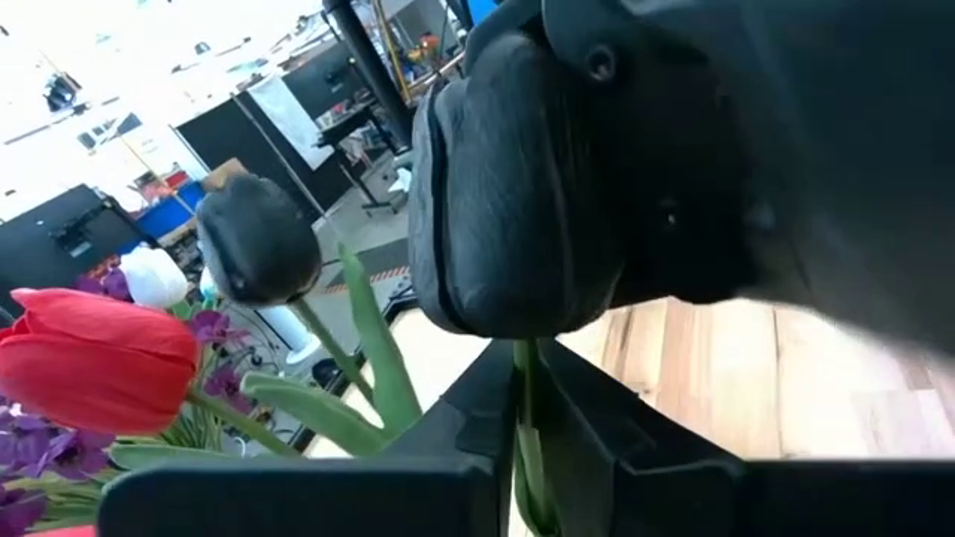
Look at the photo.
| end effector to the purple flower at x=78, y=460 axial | 8.2 centimeters. |
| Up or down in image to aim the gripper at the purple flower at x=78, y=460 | Down. |
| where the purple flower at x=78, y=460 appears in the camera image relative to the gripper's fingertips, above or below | Below. |
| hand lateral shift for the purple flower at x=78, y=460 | Left: 19.8 centimeters. |
